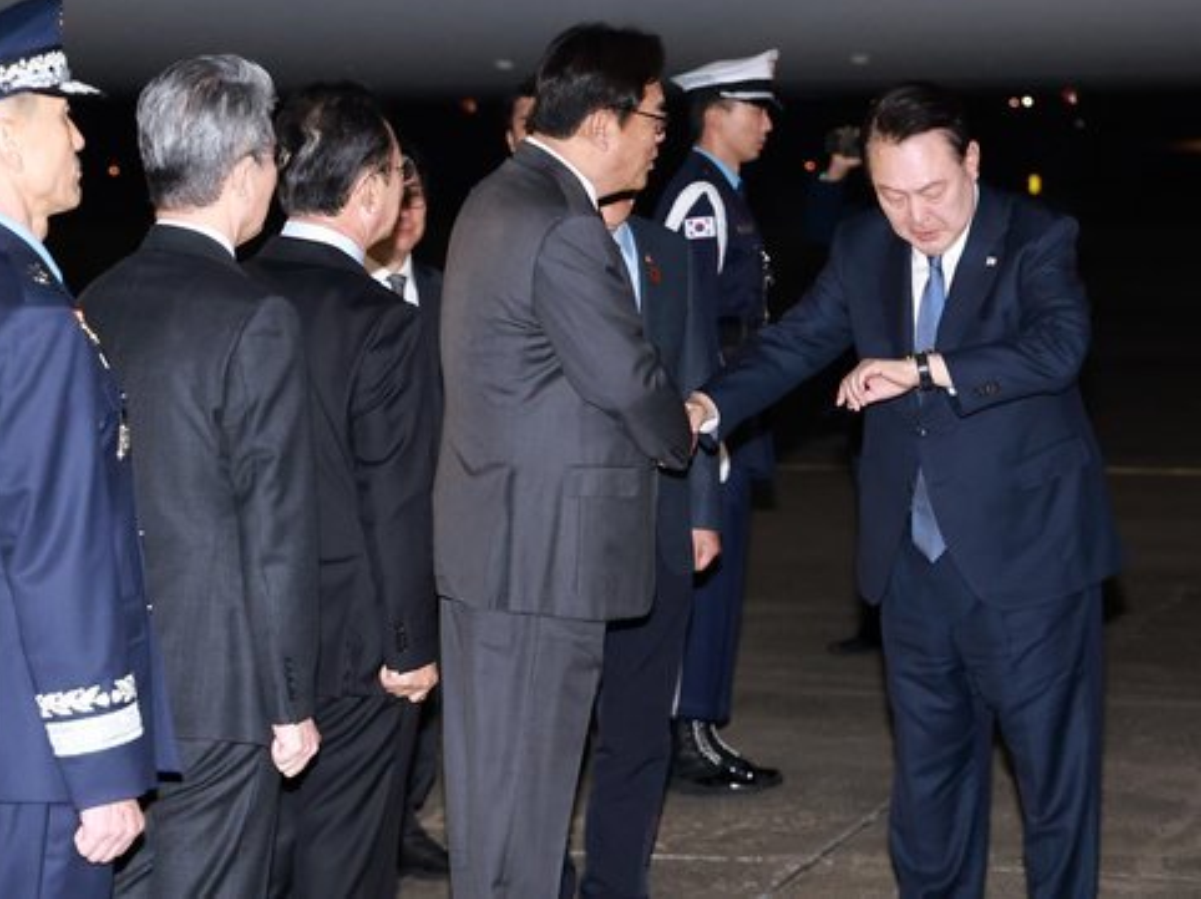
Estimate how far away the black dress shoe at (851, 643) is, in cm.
766.8
